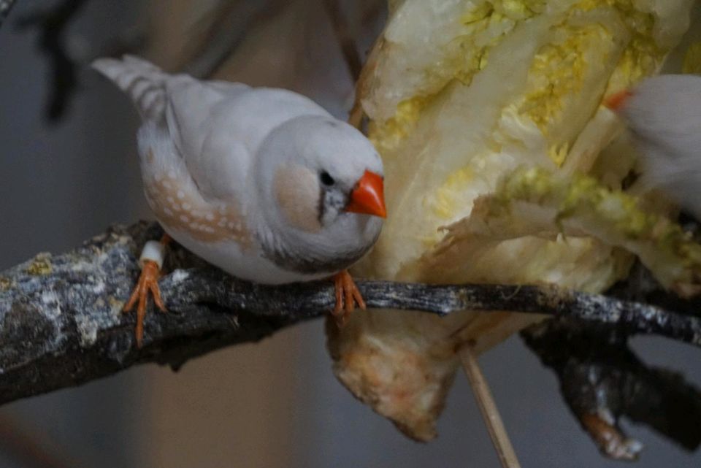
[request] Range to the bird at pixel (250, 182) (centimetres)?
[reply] 27.3 cm
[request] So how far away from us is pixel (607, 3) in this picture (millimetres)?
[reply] 293 mm
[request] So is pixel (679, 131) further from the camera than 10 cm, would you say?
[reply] yep
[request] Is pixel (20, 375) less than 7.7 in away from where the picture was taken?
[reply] nope
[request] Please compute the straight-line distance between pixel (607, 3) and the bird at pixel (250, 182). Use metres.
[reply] 0.106 m
